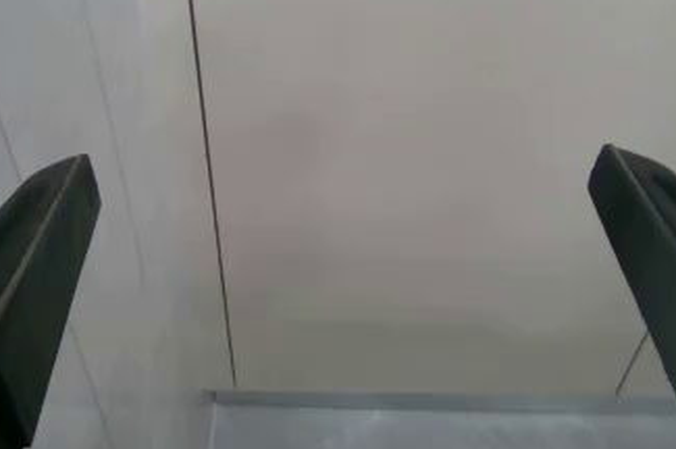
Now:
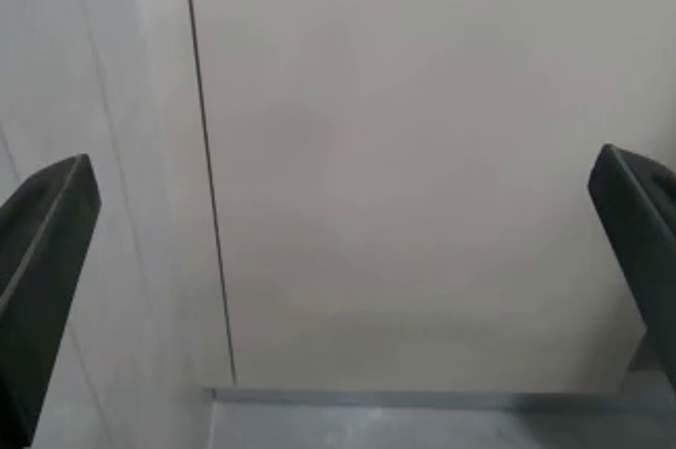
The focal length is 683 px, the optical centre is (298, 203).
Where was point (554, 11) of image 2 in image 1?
[553, 11]
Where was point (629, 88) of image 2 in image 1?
[628, 88]
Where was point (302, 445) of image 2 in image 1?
[303, 447]
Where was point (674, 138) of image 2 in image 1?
[675, 139]
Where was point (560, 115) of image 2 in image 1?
[560, 115]
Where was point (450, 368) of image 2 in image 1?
[450, 370]
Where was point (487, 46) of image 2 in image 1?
[487, 47]
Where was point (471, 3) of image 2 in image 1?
[470, 3]
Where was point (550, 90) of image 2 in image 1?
[549, 90]
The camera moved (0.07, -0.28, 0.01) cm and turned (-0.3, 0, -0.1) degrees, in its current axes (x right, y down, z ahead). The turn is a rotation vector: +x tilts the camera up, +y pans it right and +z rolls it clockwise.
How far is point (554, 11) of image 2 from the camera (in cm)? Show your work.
Same point in image 1: (553, 11)
Lens distortion: small
Corrected for the turn = (553, 11) rotated by (0.3, 0, 0.1) degrees = (554, 8)
Parallax in y = 8 - 11 = -3 px, too small to triangulate
Estimated depth ≈ 52.1 cm
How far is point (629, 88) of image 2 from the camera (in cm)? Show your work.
Same point in image 1: (628, 88)
Lens distortion: small
Corrected for the turn = (628, 88) rotated by (0.3, 0, 0.1) degrees = (628, 85)
Parallax in y = 85 - 88 = -3 px, too small to triangulate
Estimated depth ≈ 56.0 cm
